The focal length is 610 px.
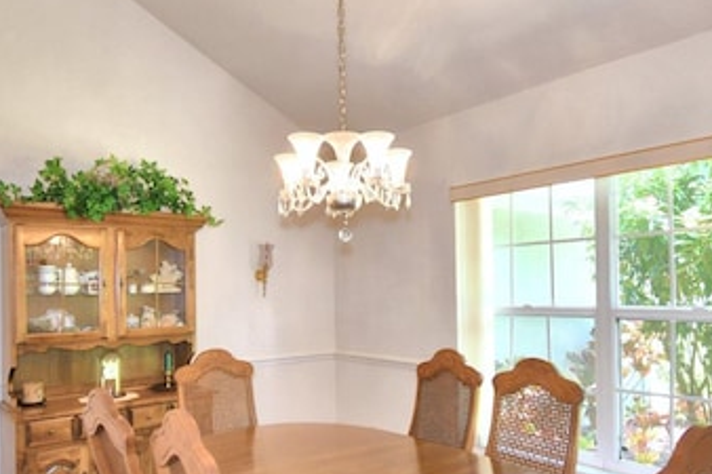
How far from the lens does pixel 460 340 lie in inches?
148

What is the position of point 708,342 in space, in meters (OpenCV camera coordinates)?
(1.63, 0.49, 2.71)

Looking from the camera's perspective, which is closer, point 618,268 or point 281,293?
point 618,268

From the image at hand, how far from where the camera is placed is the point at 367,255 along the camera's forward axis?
14.9 feet

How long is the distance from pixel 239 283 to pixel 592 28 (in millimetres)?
2784

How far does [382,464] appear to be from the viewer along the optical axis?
6.83 feet

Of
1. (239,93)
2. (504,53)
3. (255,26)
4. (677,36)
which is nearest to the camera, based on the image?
(677,36)

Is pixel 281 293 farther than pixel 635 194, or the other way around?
pixel 281 293

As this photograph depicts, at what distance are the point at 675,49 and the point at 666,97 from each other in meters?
0.21

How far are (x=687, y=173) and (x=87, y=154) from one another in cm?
335

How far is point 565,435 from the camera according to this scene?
2.15 meters

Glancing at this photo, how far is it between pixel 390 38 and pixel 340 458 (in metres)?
2.28

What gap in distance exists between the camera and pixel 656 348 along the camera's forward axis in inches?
114

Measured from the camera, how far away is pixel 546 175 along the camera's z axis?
325cm

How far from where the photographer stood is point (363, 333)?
453 cm

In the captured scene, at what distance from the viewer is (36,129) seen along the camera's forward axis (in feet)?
12.1

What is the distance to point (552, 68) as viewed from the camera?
3.18 meters

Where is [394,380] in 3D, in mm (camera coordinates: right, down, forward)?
(281, 1016, 4208)

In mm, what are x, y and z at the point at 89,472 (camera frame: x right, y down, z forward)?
(-1383, 1239, 3156)

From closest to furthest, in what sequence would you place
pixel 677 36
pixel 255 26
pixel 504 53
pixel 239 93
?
pixel 677 36
pixel 504 53
pixel 255 26
pixel 239 93

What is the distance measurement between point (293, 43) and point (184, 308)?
1.73 metres

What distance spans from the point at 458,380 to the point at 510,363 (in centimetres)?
113

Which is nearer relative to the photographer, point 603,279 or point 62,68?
point 603,279
